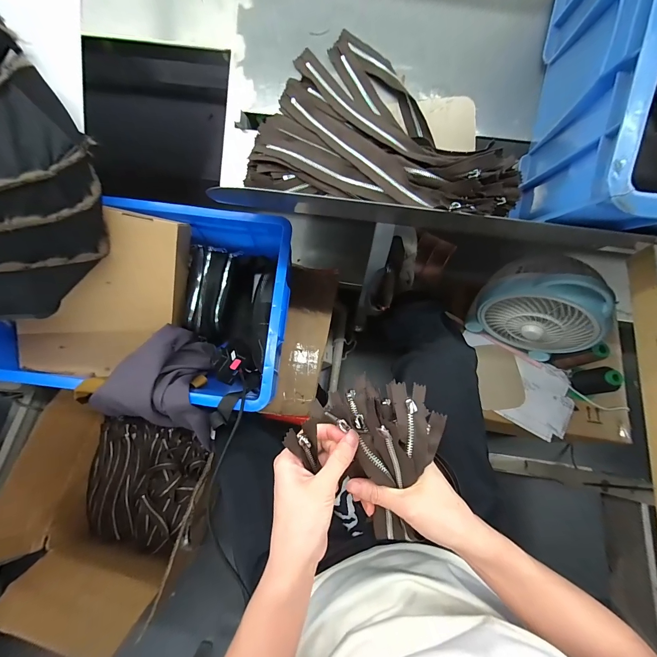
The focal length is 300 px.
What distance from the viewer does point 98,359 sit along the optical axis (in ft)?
2.008

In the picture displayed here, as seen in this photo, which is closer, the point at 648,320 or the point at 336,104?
the point at 648,320

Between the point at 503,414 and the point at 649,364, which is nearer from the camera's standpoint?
the point at 649,364

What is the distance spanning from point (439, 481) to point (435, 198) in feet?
1.060

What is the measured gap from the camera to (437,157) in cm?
38.6

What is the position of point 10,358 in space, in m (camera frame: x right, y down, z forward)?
(-0.592, 0.057, 0.562)

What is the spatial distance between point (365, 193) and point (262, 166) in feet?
0.549

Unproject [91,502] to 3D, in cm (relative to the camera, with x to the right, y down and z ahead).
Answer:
(-69.2, 50.8, 88.1)

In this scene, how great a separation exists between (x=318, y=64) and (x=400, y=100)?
13.6 cm

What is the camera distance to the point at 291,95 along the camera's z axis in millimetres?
462

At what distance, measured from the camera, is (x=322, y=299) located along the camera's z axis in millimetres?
774

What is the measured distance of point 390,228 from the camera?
57.4 centimetres

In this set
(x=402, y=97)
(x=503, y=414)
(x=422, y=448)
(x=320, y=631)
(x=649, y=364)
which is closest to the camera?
(x=422, y=448)

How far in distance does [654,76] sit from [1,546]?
52.56 inches

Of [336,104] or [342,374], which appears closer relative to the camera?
[336,104]

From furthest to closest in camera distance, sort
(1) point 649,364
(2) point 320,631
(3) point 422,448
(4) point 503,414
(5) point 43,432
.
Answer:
(5) point 43,432 > (4) point 503,414 > (1) point 649,364 > (2) point 320,631 > (3) point 422,448

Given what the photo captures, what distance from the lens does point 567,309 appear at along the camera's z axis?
1.685 feet

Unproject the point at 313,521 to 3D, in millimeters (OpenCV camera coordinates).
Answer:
(-12, 157, 244)

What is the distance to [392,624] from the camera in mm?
293

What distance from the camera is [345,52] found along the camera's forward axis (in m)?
0.449

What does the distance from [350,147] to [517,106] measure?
264 millimetres

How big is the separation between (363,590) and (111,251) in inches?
25.16

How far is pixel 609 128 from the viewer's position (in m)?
0.281
